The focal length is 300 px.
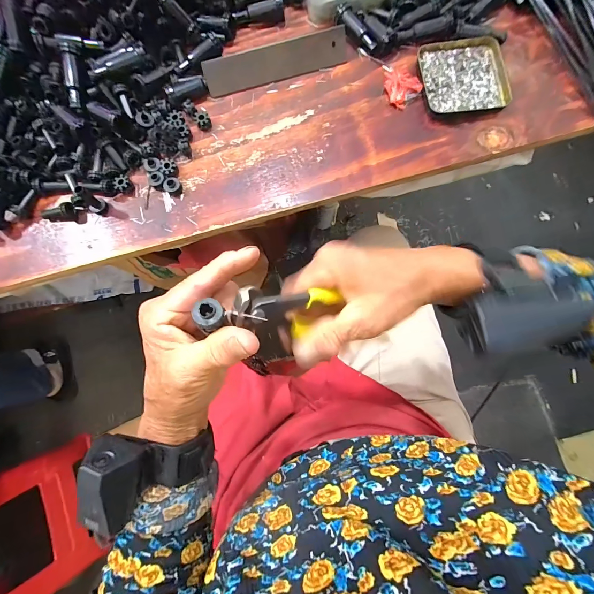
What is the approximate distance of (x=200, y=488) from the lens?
0.247m

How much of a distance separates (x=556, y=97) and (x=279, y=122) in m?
0.333

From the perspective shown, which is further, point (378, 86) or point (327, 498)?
point (378, 86)

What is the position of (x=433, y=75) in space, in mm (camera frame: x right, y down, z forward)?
(164, -266, 360)

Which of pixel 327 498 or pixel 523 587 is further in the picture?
pixel 327 498

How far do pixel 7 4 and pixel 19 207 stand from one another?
21.0 centimetres

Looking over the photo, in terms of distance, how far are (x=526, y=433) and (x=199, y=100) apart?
1219mm

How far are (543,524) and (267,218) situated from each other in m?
0.337

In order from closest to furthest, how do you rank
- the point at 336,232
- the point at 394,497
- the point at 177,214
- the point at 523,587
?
the point at 523,587
the point at 394,497
the point at 177,214
the point at 336,232

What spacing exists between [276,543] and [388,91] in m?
0.466

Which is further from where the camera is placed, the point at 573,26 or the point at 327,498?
the point at 573,26

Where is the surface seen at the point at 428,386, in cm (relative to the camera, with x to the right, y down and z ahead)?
(18.9, 12.9, 43.1)

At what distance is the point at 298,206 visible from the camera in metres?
0.349

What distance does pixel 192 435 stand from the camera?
0.786ft

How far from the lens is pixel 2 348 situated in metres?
1.168

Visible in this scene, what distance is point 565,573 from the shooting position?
0.506 ft

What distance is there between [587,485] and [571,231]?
1.190 m

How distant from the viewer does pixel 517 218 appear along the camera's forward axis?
108.7 centimetres

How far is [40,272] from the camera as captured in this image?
0.338 metres

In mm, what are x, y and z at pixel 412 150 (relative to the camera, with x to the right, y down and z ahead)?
(136, -172, 352)

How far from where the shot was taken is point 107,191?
341 mm

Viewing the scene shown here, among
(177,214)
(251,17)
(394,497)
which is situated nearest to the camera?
(394,497)

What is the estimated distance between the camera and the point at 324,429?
36.6 cm
